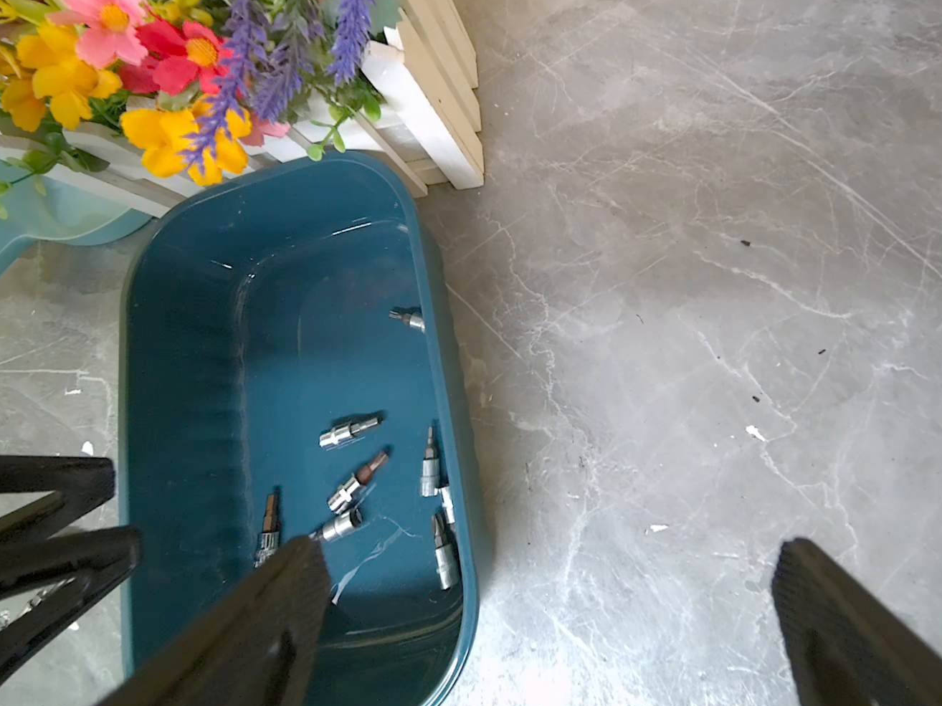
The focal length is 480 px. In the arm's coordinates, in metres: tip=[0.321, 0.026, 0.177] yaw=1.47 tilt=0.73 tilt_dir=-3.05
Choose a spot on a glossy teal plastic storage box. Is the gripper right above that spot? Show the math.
Glossy teal plastic storage box: at (265, 346)
Spot straight below the gripper: (597, 474)
Offset right in the picture ~ -0.205 m
Offset up in the picture ~ 0.066 m
Picture right, in the arm's axes = (cos(yaw), sin(yaw)) = (cos(1.47), sin(1.47)) = (0.101, 0.995)
Picture up, in the arm's axes = (-sin(yaw), cos(yaw)) = (-0.995, 0.101)
Move = offset right * picture right + offset up * picture up = -0.205 * (0.101, 0.995) + 0.066 * (-0.995, 0.101) = (-0.086, -0.197) m
Goal = tip + move = (0.321, 0.026) + (-0.086, -0.197) = (0.235, -0.171) m
Length of the move = sqrt((-0.086)**2 + (-0.197)**2) = 0.215 m
Lined up (within 0.02 m)? 0.215 >= 0.02, so no
